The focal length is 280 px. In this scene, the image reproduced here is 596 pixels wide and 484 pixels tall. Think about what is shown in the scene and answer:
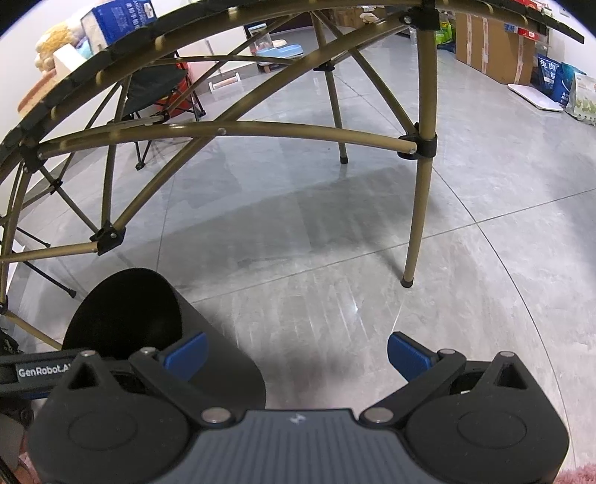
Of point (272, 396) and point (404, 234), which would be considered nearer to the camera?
point (272, 396)

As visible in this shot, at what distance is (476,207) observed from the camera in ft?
1.902

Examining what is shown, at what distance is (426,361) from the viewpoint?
90 millimetres

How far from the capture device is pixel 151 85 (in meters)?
0.948

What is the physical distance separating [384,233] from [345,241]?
9.0cm

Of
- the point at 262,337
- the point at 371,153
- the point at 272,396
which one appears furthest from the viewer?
the point at 371,153

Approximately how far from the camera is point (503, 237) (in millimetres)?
519

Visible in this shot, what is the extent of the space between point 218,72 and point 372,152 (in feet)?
4.285

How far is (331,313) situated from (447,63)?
1.805 m

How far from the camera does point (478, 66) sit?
111.9cm

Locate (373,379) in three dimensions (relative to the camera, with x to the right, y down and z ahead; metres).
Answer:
(0.124, 0.186, 0.431)

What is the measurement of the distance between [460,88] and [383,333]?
129.2 cm

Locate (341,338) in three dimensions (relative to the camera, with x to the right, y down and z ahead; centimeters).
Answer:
(7.4, 12.4, 48.3)

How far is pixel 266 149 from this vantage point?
0.871 metres

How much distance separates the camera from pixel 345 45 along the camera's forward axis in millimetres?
177

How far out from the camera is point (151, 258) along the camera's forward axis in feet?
2.295

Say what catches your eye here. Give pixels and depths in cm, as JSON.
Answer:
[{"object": "folding desk", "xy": [421, 209], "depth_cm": 34.2}]
